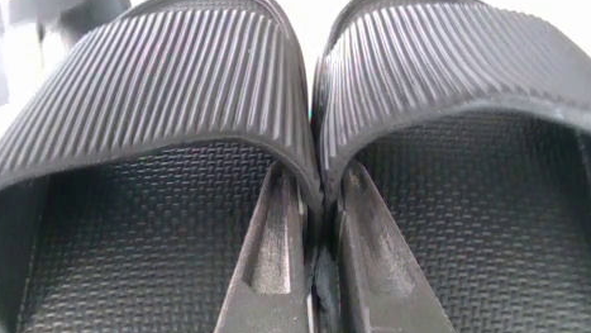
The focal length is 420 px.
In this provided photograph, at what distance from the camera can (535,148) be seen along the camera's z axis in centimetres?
13.3

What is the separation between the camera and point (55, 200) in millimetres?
124

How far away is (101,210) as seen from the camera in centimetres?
12.4

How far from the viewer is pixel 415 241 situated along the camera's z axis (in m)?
0.117

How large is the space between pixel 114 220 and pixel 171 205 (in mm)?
17

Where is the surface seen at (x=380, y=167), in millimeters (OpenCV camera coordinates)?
(26, 0, 128)

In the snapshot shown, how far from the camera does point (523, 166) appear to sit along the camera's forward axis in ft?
0.428

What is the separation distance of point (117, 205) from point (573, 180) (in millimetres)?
140

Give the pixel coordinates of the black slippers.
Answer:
[200,101]

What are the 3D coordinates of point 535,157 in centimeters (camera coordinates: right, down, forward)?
(7.6, -0.3, 13.2)

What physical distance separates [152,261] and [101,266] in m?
0.014

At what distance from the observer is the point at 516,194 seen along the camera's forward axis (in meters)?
0.126

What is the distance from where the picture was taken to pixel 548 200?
12.5 cm

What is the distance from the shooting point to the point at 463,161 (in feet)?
0.429

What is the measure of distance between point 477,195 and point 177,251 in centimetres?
9.1
